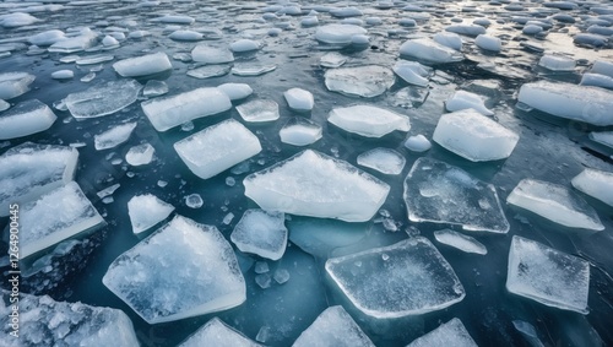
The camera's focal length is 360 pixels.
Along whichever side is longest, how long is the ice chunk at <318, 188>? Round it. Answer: 28 in end to end.
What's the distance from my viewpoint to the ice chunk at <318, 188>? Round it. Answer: I'd estimate 72 in.
